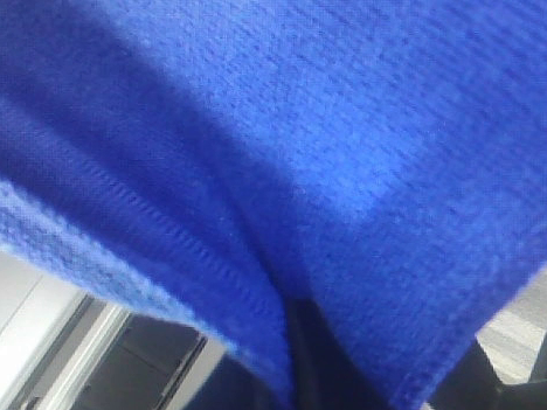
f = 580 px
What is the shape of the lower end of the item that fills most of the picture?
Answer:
Tapering to a rough point
Which one is more in the foreground, the towel located at (291, 88) or the spot at pixel (25, 349)?
Answer:
the towel located at (291, 88)
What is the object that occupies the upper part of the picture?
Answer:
It is a piece of blue cloth, possibly a towel.
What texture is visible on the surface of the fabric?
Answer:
A fine woven or knitted texture
Estimate, in the real 3D scene, the distance from the towel located at (291, 88) to the spot at pixel (466, 328). [centimetres]
Answer:
approximately 5.4 centimeters
